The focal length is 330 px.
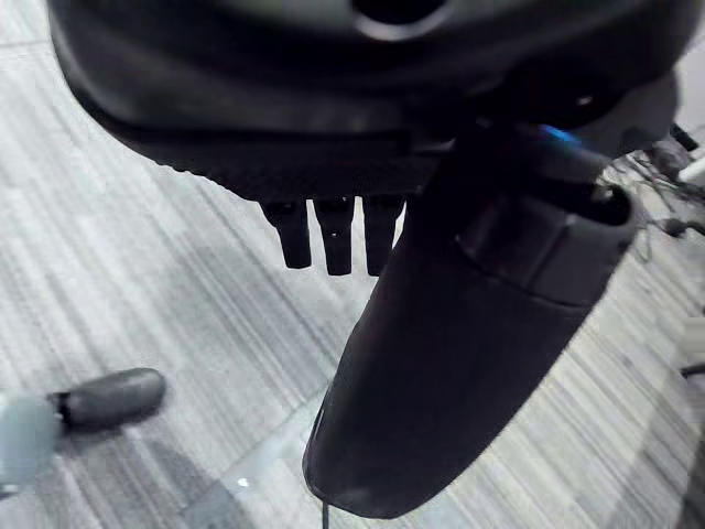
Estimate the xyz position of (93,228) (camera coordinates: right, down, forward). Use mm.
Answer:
(-495, -89, 595)

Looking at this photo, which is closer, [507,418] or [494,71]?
[494,71]

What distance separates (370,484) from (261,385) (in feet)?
1.779

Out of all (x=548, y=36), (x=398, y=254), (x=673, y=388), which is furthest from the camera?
(x=673, y=388)

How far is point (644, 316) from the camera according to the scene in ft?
3.833

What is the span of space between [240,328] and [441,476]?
0.579 m

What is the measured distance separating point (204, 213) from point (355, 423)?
71.4cm

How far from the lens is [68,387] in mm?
487

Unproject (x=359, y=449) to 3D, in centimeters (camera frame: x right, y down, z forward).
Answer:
(-0.2, 4.5, 8.7)

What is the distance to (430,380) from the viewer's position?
2.69 inches

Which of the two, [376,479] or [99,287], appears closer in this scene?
[376,479]

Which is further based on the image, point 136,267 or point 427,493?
point 136,267

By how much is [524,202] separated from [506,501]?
82.0 cm

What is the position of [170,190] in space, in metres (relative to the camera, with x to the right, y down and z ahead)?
(-0.408, -0.181, 0.683)

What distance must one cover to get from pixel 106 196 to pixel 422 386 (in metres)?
0.776

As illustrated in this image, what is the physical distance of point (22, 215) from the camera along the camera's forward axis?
560 millimetres

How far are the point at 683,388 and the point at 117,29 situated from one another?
1462 mm

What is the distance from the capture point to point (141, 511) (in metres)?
0.459

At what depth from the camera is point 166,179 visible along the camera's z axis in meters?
0.691

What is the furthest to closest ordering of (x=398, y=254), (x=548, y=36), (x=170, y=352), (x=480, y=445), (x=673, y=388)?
(x=673, y=388), (x=170, y=352), (x=480, y=445), (x=398, y=254), (x=548, y=36)

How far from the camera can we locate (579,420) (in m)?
0.850

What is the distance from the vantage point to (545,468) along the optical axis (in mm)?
744

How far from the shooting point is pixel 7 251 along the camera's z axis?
0.529 meters
